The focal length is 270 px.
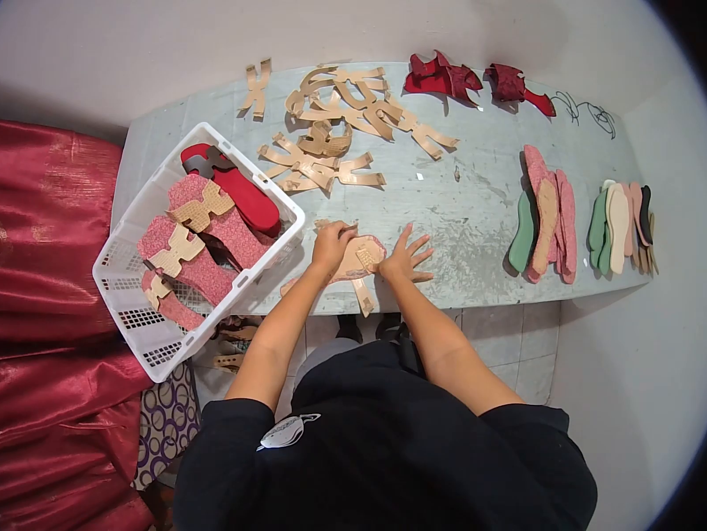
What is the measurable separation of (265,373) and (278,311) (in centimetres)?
10.6

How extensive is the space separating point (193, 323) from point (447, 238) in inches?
25.21

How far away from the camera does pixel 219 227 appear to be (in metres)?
0.45

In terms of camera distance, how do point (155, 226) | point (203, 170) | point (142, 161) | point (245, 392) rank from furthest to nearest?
point (142, 161), point (203, 170), point (155, 226), point (245, 392)

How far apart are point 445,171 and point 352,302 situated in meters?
0.38

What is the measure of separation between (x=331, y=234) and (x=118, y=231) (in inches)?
19.65

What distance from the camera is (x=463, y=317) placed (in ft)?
4.28

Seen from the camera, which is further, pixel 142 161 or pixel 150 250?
pixel 142 161

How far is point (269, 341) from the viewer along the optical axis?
1.151 feet

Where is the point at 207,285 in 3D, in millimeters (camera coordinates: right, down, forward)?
(-280, 38, 473)

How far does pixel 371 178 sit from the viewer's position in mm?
590

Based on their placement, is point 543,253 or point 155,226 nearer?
point 155,226

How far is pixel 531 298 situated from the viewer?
22.89 inches

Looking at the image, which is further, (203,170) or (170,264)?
(203,170)

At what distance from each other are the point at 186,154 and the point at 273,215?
0.757 ft

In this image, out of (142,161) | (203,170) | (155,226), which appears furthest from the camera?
(142,161)

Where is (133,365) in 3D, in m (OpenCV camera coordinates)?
(-0.800, 0.378, 0.712)

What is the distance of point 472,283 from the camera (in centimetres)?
59.2

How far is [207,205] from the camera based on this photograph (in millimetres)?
405

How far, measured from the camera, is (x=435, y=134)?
0.61 m

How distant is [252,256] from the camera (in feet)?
1.70

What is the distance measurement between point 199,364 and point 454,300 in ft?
4.71

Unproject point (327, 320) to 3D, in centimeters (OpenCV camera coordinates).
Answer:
(-12.3, 26.4, 128.3)
